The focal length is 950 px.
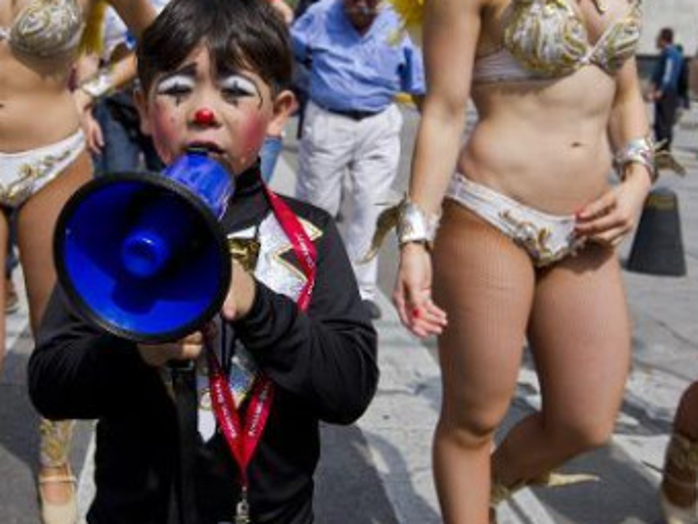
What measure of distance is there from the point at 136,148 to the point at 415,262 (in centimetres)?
348

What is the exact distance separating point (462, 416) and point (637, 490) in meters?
1.37

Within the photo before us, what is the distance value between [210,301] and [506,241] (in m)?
1.37

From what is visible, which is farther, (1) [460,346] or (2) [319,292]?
(1) [460,346]

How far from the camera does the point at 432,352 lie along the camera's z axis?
16.7ft

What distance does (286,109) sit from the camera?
5.87ft

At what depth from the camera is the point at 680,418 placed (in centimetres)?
322

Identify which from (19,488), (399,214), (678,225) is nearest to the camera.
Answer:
(399,214)

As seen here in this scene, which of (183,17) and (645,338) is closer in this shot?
(183,17)

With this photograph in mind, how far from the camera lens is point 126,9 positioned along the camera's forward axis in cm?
306

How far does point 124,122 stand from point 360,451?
2460 millimetres

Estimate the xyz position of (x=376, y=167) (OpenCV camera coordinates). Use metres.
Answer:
(0.17, -0.58, 5.72)

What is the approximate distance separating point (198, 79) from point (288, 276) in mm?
373

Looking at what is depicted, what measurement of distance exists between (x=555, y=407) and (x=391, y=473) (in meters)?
1.26

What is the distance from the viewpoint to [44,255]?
2.92m

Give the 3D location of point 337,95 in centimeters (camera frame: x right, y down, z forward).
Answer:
(-7, -98, 551)

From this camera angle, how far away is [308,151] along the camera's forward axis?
18.6ft

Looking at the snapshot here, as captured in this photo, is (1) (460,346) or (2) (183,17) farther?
(1) (460,346)

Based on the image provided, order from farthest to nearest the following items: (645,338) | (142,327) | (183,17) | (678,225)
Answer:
(678,225) > (645,338) > (183,17) > (142,327)

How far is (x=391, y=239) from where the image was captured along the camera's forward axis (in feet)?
25.7

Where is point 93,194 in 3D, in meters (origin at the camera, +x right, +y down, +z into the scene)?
(-0.32, -0.09, 1.19)

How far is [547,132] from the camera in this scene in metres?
2.47

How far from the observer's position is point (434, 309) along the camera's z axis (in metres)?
2.30
